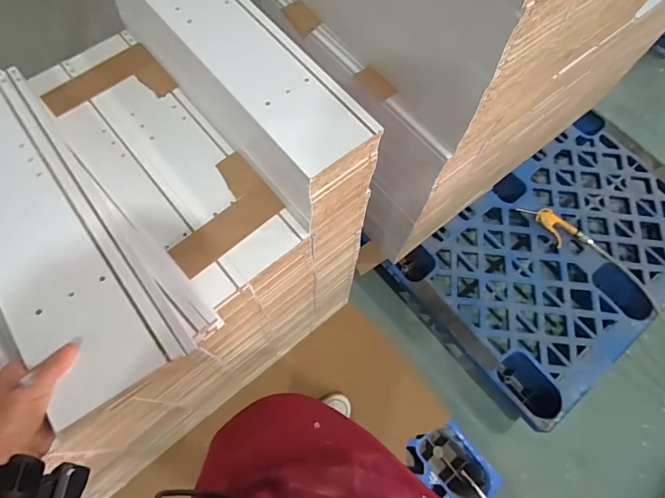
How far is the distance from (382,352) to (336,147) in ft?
2.497

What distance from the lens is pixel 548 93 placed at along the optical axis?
2.785 feet

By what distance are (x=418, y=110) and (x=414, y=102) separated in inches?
0.59

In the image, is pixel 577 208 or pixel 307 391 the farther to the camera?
pixel 577 208

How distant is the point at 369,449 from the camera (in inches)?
18.45

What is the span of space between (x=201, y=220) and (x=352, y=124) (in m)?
0.285

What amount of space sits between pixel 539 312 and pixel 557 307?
0.056 metres

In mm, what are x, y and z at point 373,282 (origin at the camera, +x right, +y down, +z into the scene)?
(127, 103, 1332)

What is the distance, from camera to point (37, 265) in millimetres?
458

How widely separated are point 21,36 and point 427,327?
2312mm

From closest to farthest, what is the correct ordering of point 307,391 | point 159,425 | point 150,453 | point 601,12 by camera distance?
1. point 601,12
2. point 159,425
3. point 150,453
4. point 307,391

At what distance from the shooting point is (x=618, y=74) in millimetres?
1250

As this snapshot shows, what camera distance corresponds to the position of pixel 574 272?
1.384 meters

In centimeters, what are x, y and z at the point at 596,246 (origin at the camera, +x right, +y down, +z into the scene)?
(83.9, -0.8, 136.9)

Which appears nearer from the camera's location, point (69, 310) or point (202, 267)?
point (69, 310)

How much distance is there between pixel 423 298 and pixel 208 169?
79.1cm

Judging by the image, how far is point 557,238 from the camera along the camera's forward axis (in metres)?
1.332

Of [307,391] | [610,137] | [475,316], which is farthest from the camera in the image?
[610,137]

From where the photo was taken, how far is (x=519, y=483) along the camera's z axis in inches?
49.15

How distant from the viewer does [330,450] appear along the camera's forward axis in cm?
44.0

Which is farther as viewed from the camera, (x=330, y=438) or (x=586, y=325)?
(x=586, y=325)

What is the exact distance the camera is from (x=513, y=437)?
1282mm

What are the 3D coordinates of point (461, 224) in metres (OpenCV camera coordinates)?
(0.404, -0.077, 1.351)
